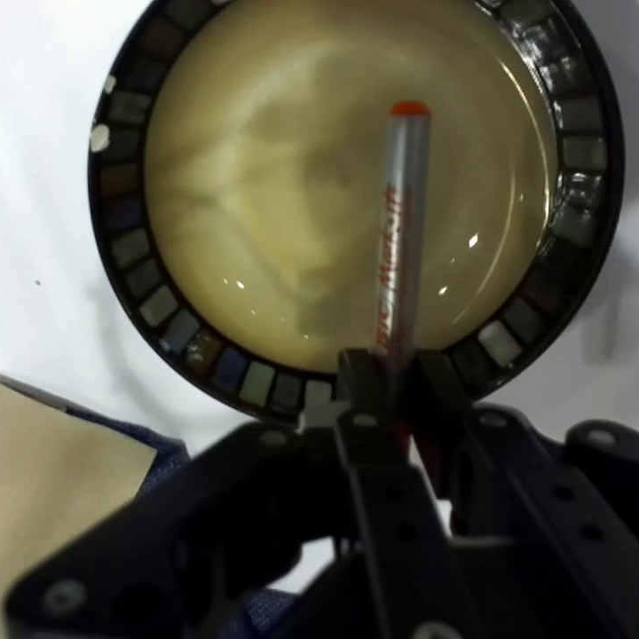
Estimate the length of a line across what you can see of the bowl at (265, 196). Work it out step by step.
True size ≈ 19.8 cm
Opposite edges: (90, 211), (619, 211)
Size in the image = 619 − 90 = 529 px
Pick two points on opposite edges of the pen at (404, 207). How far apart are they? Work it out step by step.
True size ≈ 6.7 cm
Opposite edges: (392, 373), (412, 101)
Size in the image = √((412 − 392)² + (373 − 101)²) = 273 px
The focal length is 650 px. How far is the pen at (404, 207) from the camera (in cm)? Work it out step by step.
Distance from the camera = focal length × true size ÷ size in the image = 650 × 6.7 ÷ 273 = 16.0 cm
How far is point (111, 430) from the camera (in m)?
0.340
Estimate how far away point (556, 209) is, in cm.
26.2
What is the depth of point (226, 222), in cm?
29.2
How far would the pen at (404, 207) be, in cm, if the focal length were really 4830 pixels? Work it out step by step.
Distance from the camera = focal length × true size ÷ size in the image = 4830 × 6.7 ÷ 273 = 118.5 cm
